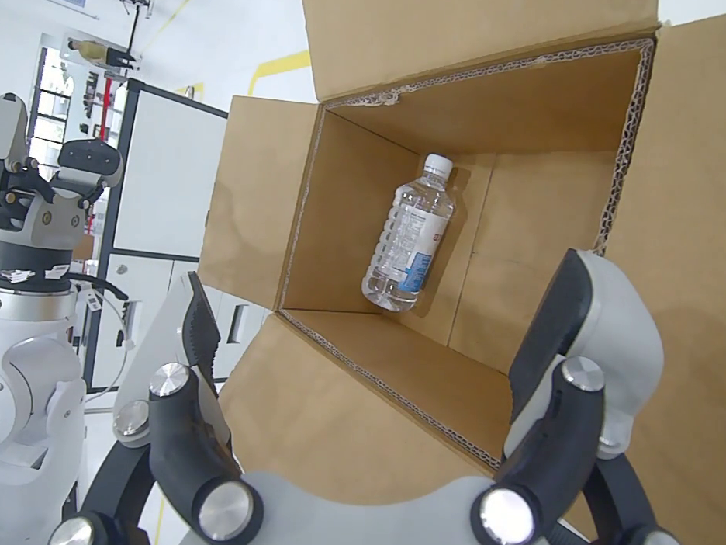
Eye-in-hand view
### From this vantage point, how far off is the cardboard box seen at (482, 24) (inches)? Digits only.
8.8

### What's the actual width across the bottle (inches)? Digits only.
2.6

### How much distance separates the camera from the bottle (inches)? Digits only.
16.4

